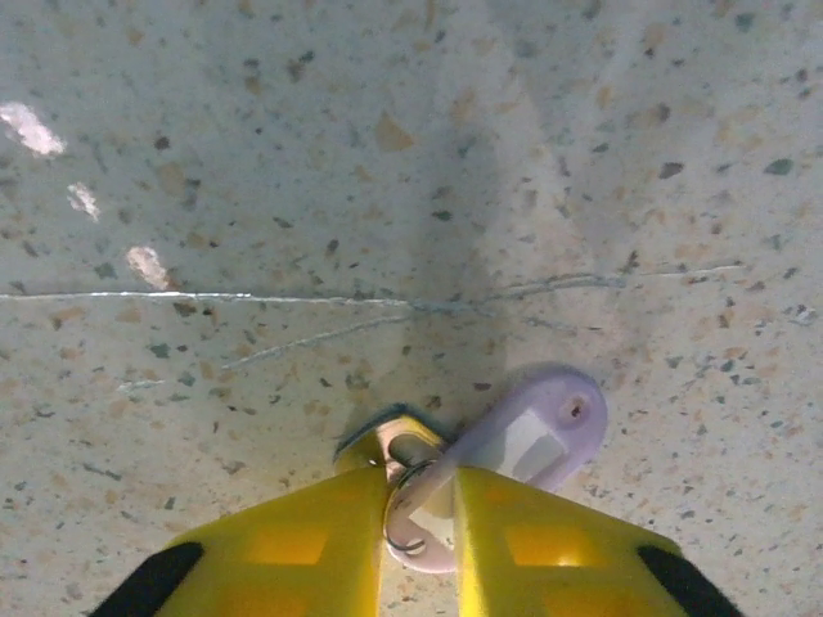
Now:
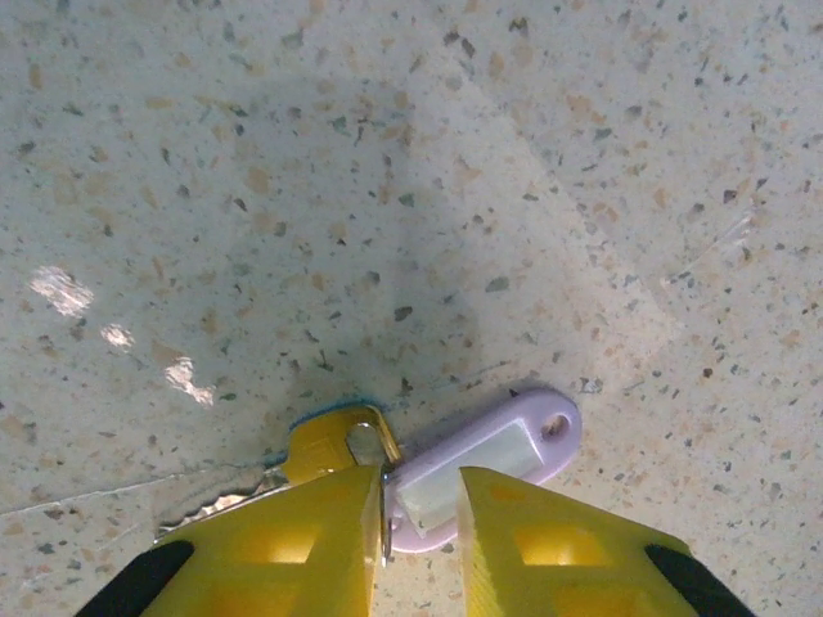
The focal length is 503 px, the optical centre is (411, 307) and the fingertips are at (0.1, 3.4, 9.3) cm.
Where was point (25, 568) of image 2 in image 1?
[128, 368]
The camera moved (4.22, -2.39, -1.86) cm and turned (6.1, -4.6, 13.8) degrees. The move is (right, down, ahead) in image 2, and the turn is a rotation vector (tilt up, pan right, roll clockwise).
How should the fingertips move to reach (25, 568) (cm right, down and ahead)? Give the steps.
In image 1: (128, 368)
Lens distortion: small
Without the rotation = (128, 368) rotated by (-6.1, 4.6, -13.8) degrees = (201, 480)
Parallax in x = 201 - 25 = 176 px
Pixels from centre = 201 - 411 = -210 px
Depth = (focal length * move right - pixels from centre * move ahead) / parallax = (503 * 4.22 - (-210) * (-1.86)) / 176 = (2122.66 - 390.6) / 176 = 1732.06 / 176 = 9.8 cm
Right of the camera = (x - centre x) * depth / focal length = (25 - 411) * 9.8 / 503 = -7.5 cm
Down from the camera = (y - centre y) * depth / focal length = (568 - 307) * 9.8 / 503 = 5.1 cm
From the fingertips = (right, down, depth) - fingertips = (-7.5, 5.1, 9.8) - (0.1, 3.4, 9.3) = (-7.6, 1.7, 0.5) cm
Between the fingers? no
